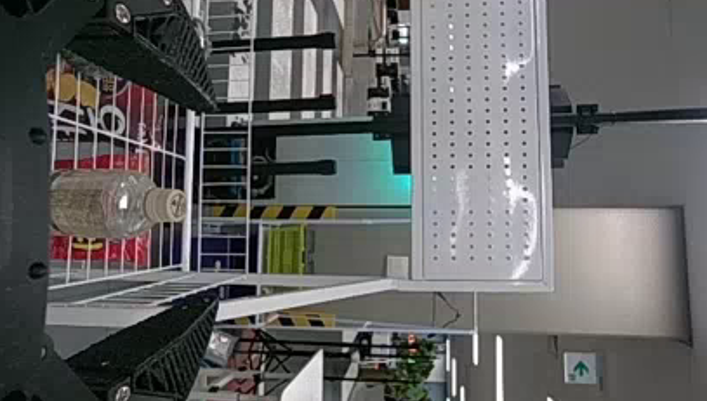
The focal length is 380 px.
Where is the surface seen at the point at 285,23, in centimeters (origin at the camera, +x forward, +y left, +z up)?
(367.1, 65.5, 172.0)

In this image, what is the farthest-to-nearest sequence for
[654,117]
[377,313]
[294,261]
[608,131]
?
[608,131], [377,313], [294,261], [654,117]

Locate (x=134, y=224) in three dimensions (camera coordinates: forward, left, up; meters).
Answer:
(0.335, 0.192, -0.021)

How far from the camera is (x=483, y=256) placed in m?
0.513

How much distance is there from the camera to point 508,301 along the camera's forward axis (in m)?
2.001

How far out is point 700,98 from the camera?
6.049 feet

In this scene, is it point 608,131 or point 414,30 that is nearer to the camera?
point 414,30

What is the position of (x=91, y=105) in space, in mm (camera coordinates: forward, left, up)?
(552, 378, 138)

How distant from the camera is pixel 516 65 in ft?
1.725

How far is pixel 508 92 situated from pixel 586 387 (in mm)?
2971

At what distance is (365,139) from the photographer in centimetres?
227.9

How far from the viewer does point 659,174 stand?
6.826 feet

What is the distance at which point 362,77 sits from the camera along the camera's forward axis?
7.052 m

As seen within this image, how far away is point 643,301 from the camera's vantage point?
1.888 meters

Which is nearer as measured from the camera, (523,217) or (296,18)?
(523,217)

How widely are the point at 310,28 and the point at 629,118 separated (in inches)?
154.10

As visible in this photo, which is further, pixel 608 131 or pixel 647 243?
pixel 608 131

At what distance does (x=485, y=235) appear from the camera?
514 mm

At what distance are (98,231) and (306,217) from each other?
1.873 meters

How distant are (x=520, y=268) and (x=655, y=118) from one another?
4.049ft

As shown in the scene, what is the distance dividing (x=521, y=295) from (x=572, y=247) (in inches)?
14.84

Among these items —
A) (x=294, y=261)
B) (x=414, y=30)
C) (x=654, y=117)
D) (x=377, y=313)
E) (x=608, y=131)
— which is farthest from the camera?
(x=608, y=131)

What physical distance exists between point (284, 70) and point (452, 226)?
3.358m
